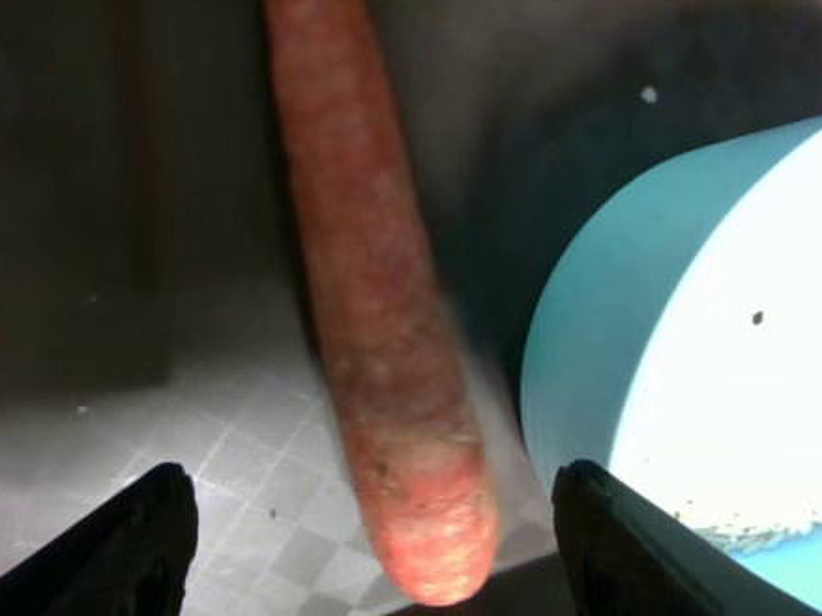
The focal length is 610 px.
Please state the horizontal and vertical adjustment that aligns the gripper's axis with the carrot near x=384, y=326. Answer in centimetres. 0.3 cm to the right; 2.0 cm up
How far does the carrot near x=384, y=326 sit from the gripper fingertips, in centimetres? 2.7 cm
